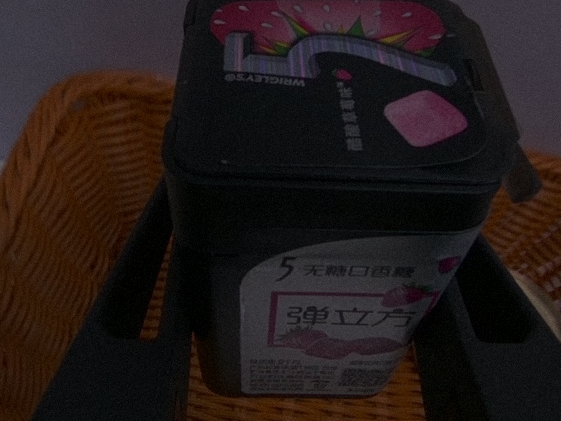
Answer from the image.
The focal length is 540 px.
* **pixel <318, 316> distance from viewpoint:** 9 cm.
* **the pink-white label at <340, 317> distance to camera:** 9 cm.
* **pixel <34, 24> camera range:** 24 cm.
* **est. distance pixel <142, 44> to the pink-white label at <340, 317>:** 20 cm.
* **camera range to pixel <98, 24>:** 24 cm.
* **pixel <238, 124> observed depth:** 7 cm.
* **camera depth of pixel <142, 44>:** 24 cm.
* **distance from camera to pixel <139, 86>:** 25 cm.
